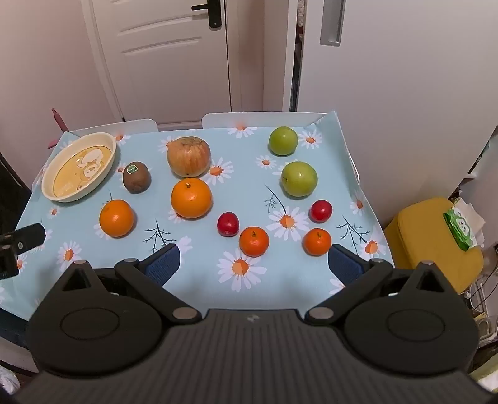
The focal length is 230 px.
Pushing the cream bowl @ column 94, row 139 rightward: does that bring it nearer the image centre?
Yes
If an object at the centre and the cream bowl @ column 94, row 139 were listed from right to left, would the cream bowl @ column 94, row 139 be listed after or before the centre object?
After
